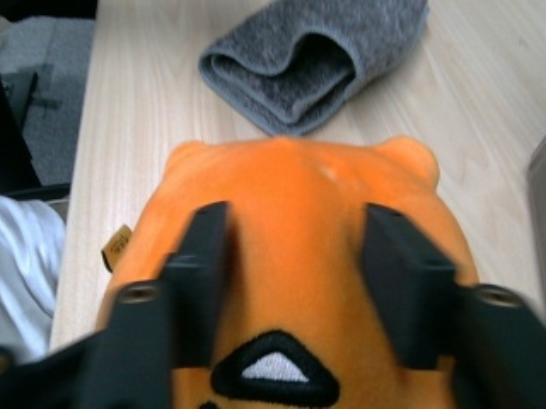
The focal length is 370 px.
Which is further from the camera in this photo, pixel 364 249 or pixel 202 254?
pixel 364 249

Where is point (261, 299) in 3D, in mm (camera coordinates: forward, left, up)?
(86, 3, -22)

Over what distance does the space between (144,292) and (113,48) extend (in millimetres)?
292

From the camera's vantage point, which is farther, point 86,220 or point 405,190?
point 86,220

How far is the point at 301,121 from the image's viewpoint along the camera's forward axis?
0.24 m

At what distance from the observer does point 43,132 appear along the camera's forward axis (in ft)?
3.73

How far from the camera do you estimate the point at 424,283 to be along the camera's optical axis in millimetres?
70

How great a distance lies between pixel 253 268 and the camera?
0.09m

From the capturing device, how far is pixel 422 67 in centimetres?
28.6

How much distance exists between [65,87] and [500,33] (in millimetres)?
1324

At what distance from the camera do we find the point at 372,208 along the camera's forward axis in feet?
0.30

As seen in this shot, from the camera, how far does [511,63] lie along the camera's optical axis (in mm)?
289

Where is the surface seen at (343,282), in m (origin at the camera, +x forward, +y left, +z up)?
(0.092, -0.017, -0.019)

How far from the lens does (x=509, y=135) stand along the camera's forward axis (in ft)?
0.82

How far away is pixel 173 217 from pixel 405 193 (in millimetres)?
64

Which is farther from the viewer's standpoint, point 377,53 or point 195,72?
point 195,72

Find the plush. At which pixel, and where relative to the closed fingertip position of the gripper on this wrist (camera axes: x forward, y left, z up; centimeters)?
(299, 186), offset (-1.4, -0.2, 1.1)

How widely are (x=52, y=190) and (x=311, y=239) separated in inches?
16.84
